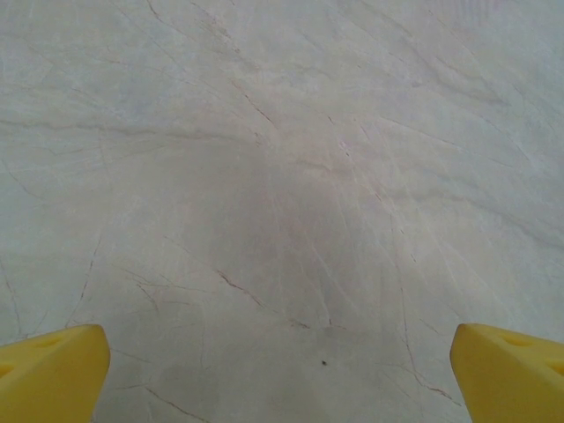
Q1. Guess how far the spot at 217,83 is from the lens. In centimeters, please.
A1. about 21.2 centimeters

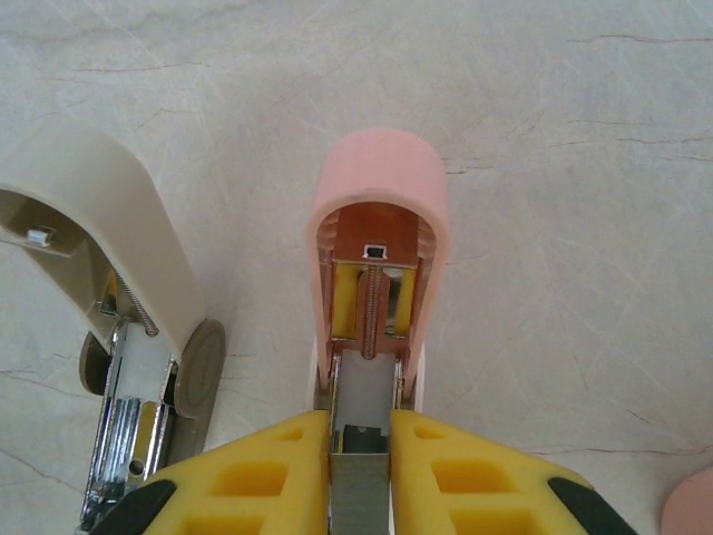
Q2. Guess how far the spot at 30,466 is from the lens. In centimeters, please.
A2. about 12.9 centimeters

